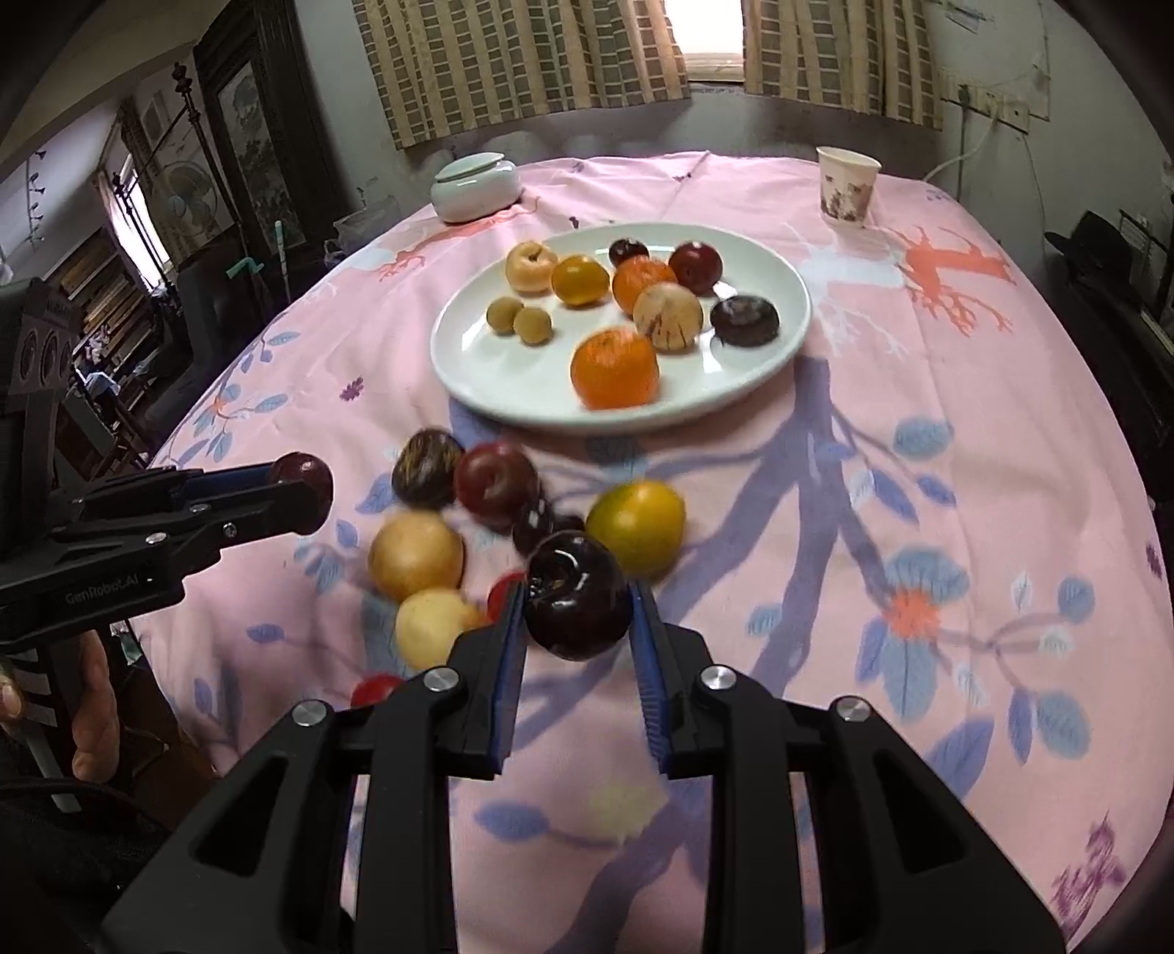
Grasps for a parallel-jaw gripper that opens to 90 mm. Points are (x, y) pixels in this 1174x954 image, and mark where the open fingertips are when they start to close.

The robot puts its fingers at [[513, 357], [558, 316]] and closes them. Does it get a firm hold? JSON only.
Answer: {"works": true}

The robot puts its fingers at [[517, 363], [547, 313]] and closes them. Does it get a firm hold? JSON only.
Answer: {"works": true}

